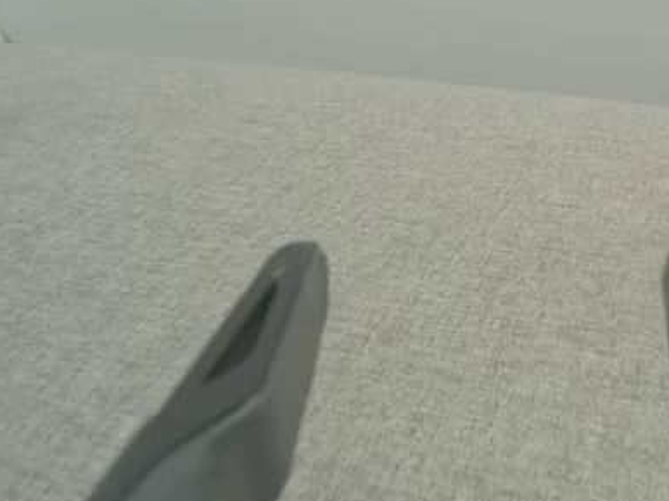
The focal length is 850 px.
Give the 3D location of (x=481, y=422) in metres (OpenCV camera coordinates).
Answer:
(0.030, 0.035, 0.173)

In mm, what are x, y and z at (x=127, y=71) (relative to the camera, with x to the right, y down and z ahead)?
(-87, -77, 374)

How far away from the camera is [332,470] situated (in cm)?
16.9

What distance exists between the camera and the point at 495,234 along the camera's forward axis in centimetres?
22.6

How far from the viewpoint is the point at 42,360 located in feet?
0.684

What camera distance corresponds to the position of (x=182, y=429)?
0.083 meters

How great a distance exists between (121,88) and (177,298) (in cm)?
15.7

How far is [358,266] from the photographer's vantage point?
0.727 feet

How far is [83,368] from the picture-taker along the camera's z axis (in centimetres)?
20.3

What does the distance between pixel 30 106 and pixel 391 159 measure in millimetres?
154

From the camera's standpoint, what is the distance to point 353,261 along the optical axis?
223 mm

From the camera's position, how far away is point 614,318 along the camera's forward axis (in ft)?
0.629

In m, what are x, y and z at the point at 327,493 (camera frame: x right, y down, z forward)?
(-0.001, 0.046, 0.165)

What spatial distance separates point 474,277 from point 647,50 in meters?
0.337

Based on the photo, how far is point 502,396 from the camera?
17.7cm
